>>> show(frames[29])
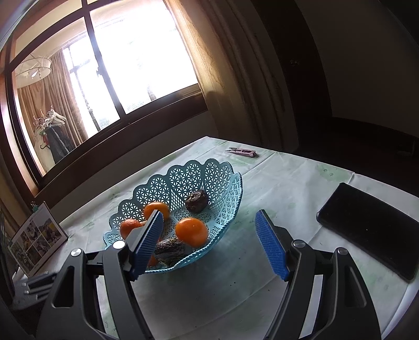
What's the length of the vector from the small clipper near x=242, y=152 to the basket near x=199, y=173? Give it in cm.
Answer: 13.8 cm
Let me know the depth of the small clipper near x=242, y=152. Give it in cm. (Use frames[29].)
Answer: 37.1 cm
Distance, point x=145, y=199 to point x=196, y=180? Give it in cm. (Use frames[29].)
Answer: 10.3 cm
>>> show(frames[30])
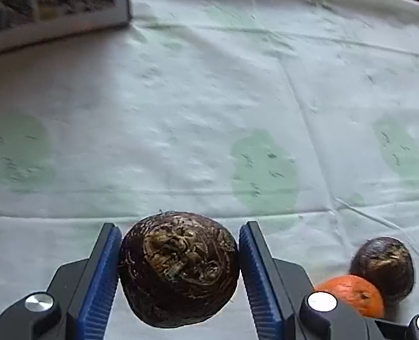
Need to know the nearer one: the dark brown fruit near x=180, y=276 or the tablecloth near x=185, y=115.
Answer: The dark brown fruit
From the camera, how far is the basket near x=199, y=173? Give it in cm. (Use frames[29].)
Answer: 28.5 cm
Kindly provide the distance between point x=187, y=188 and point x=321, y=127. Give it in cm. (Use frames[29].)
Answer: 194.2 cm
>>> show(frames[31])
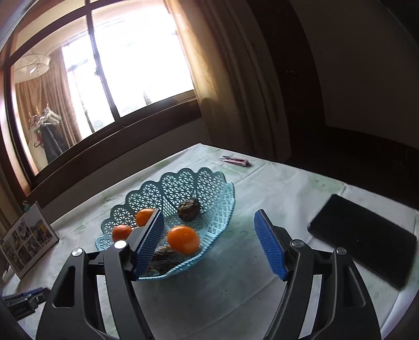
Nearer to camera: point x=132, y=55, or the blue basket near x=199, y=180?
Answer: The blue basket near x=199, y=180
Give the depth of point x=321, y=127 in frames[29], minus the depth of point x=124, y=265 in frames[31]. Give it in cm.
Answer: 146.2 cm
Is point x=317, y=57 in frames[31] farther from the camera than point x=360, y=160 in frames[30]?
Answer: Yes
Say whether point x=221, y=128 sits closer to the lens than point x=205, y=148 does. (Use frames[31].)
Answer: No
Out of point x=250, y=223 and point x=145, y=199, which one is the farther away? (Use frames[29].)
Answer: Point x=145, y=199
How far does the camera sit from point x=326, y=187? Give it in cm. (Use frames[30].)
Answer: 23.1 cm
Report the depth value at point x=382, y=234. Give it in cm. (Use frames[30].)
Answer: 21.6 cm
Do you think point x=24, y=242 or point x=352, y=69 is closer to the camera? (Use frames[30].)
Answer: Point x=24, y=242
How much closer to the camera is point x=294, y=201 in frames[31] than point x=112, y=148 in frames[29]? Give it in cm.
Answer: 48.0 cm
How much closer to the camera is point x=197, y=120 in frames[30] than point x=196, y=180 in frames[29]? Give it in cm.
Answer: 4.2 cm
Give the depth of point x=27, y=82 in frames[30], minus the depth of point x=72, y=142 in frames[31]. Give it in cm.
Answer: -40.8 cm
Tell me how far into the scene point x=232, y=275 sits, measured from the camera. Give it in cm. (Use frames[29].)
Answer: 14.2 cm
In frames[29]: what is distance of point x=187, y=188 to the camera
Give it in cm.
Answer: 29.2 cm
